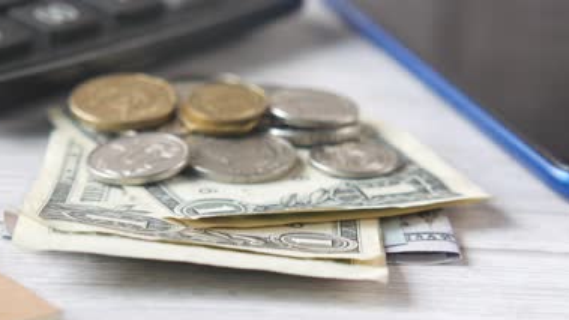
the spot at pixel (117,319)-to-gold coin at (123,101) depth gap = 75mm
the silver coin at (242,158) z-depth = 357mm
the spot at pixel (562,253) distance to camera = 336mm
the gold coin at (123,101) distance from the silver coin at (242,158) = 38mm
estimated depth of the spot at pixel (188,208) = 331mm
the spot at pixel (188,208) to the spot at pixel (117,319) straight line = 36mm
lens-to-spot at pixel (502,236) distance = 342mm
